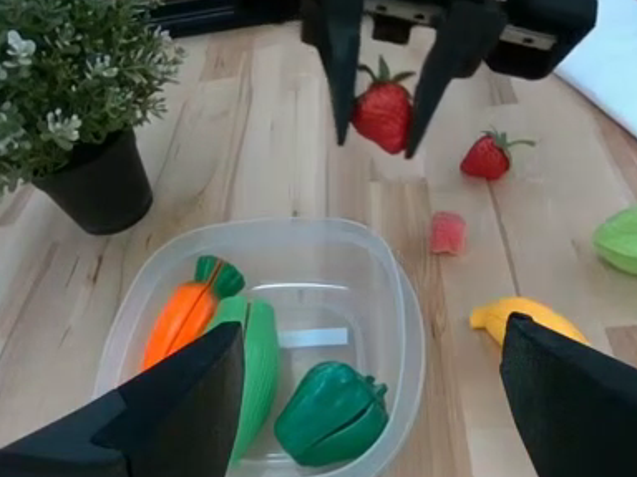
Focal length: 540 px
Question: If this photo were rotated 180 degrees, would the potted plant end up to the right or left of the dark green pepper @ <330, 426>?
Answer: Right

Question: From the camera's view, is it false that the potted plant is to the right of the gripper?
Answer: Yes

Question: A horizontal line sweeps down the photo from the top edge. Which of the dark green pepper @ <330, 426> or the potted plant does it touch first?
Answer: The potted plant

